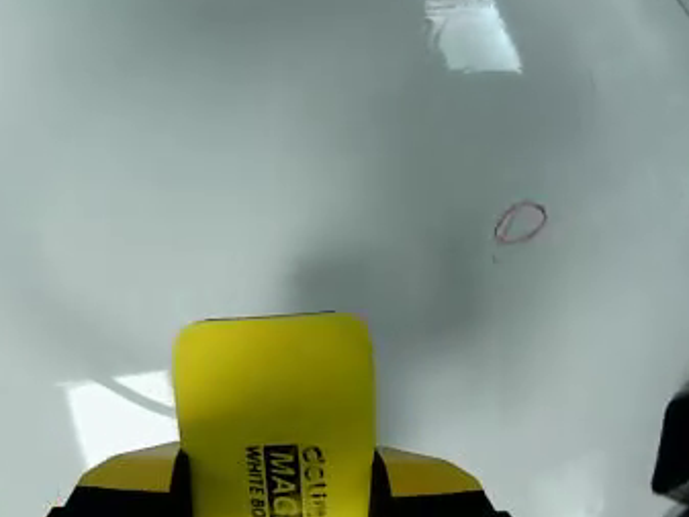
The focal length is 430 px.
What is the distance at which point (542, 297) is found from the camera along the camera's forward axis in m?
0.229

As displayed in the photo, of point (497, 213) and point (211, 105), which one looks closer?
point (211, 105)

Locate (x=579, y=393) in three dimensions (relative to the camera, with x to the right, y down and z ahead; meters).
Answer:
(0.147, 0.080, 0.228)

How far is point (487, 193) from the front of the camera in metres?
0.230

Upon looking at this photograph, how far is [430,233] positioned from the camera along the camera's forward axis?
220 millimetres

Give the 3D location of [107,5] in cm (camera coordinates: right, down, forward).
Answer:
(-14.0, -16.0, 20.4)

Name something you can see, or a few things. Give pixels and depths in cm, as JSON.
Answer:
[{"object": "eraser", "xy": [274, 419], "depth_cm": 9.2}]

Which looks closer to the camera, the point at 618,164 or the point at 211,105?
the point at 211,105

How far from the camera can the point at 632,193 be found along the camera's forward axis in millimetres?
254

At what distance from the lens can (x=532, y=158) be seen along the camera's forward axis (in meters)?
0.239

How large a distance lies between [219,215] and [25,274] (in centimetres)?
11.0

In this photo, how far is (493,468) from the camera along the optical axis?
0.213 m

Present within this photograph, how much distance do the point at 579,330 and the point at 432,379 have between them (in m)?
0.102

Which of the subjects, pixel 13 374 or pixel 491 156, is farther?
pixel 491 156

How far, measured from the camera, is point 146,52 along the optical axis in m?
0.205

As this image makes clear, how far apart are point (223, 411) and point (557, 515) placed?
24.9 centimetres

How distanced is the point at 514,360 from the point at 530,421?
4.0 centimetres

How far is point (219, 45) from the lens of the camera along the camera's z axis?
213 millimetres
